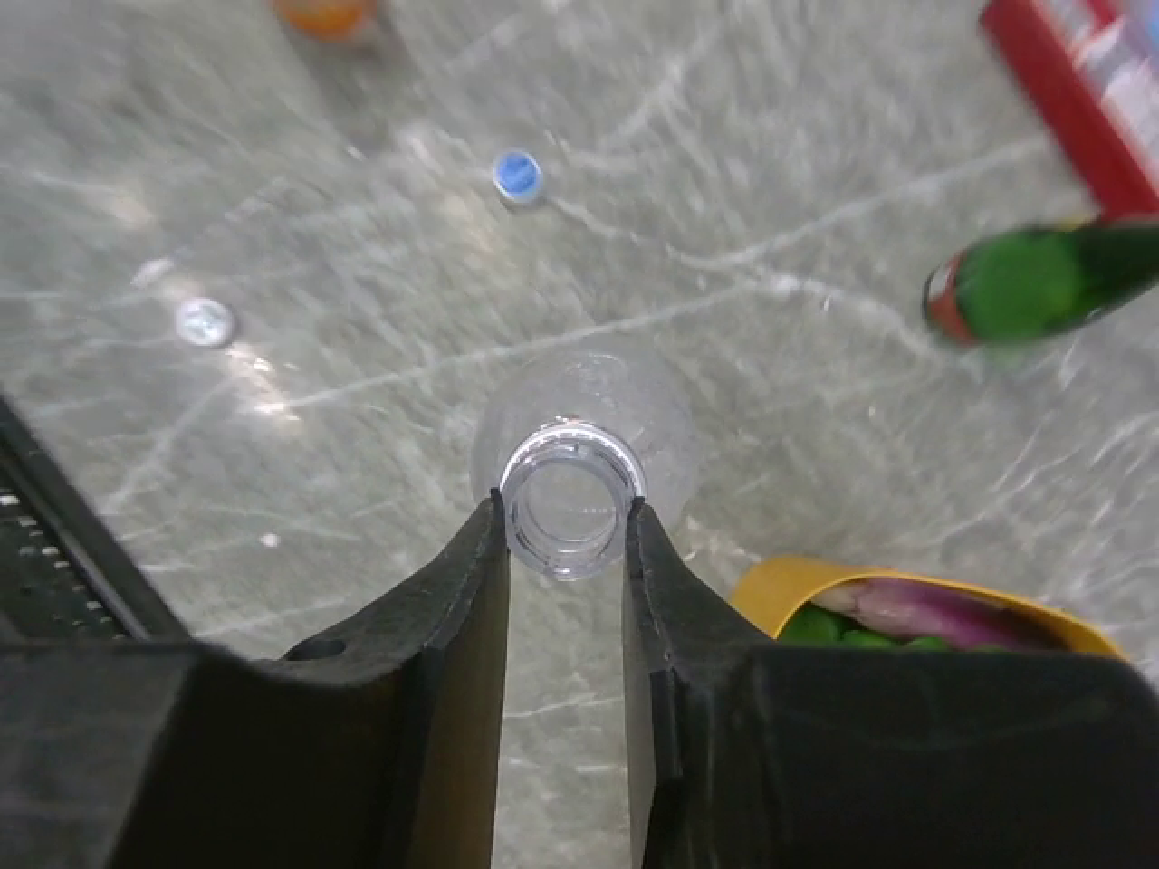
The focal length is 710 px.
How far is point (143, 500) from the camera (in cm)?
43.0
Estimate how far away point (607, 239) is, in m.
0.452
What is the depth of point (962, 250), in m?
0.444
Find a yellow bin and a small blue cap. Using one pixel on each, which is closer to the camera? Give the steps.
Yellow bin: at (779, 587), depth ~ 38.5 cm
Small blue cap: at (517, 176), depth ~ 44.1 cm
Compare the depths: 38.5 < 44.1
Closer: yellow bin
